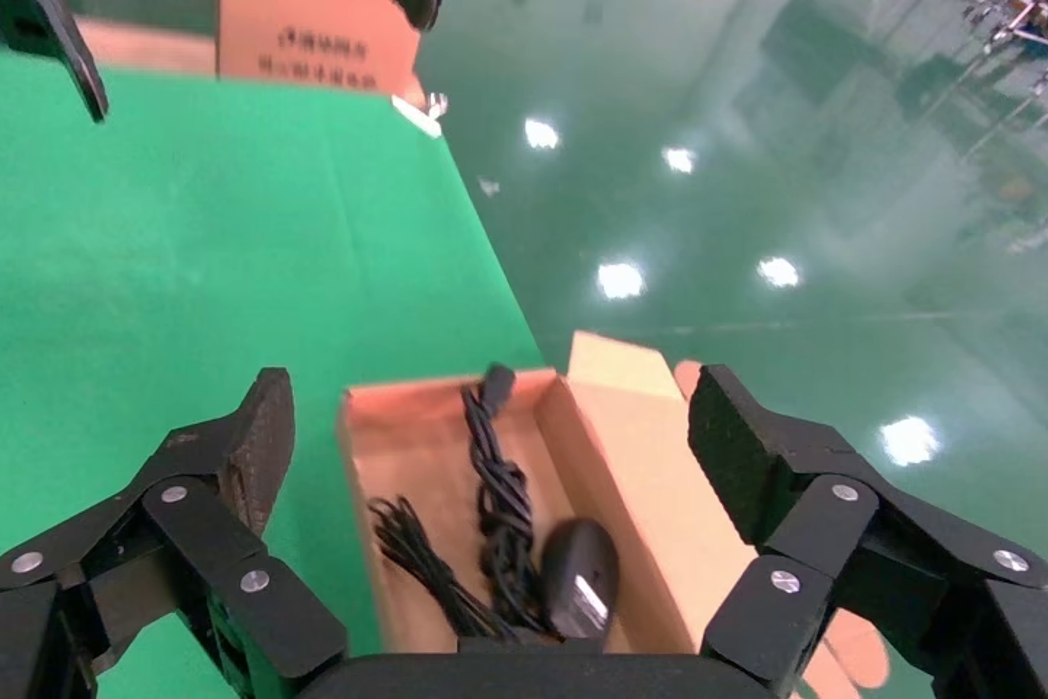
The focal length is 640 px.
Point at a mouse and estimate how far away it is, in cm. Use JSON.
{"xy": [577, 554], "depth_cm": 43.3}
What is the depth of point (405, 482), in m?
0.47
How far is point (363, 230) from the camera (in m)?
0.63
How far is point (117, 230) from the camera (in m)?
0.54
